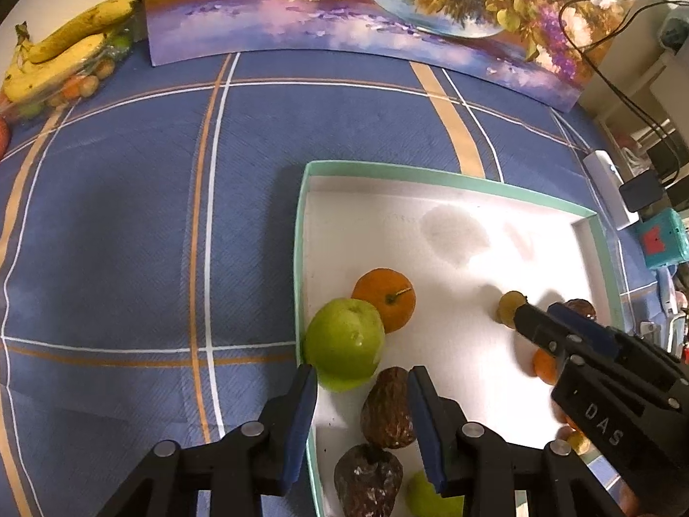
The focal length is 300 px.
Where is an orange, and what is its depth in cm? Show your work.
Location: (385, 299)
Edge pixels: (366, 273), (409, 319)
Size in the image = √((409 − 366)² + (319 − 273)²) = 63 px
Real size ≈ 3.3 cm
Depth = focal length × real size ÷ size in the image = 300 × 3.3 ÷ 63 = 15.7 cm
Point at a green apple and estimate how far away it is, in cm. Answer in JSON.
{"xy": [345, 343], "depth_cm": 12.2}
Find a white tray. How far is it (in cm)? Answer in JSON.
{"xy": [451, 179], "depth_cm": 18.9}
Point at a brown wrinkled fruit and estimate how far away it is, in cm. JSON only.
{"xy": [386, 409], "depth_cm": 13.8}
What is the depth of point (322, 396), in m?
0.16
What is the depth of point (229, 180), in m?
0.18
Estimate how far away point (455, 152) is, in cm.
22.1
